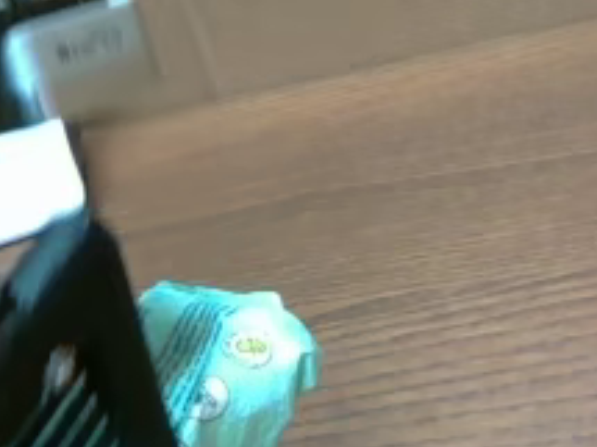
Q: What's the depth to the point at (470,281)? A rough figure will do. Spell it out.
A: Forty-one centimetres.
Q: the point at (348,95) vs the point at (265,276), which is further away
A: The point at (348,95).
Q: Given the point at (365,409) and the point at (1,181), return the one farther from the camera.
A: The point at (1,181).
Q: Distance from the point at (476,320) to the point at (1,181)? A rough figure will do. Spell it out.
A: Twenty-nine centimetres.
